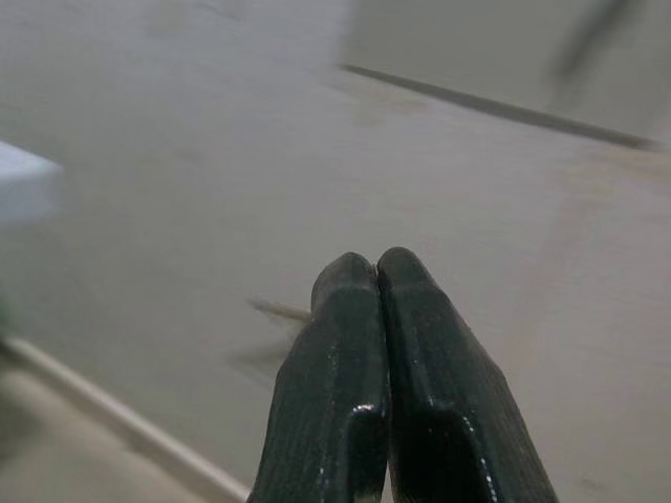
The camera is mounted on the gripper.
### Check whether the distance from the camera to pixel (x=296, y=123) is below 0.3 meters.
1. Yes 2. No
2

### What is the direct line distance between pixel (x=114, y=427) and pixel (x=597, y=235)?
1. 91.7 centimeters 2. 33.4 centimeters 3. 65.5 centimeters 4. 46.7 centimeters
1

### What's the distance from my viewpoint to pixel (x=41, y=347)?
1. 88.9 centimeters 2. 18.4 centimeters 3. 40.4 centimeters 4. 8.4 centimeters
1

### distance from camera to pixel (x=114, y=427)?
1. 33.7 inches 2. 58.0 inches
1

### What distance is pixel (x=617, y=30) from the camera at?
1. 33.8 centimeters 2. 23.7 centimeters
1

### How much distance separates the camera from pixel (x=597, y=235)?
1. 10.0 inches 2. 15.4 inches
2

